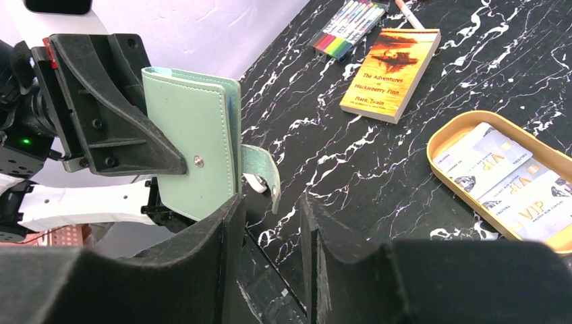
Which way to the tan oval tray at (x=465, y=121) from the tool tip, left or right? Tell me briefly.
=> Confirmed: right.
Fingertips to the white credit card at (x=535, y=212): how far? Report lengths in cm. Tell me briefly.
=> Around 34.9 cm to the white credit card at (x=535, y=212).
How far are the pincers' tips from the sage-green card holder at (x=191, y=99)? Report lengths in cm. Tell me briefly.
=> 7.6 cm.
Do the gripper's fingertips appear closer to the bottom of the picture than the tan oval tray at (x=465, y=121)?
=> Yes.
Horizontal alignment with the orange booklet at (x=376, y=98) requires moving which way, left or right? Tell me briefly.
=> Right.
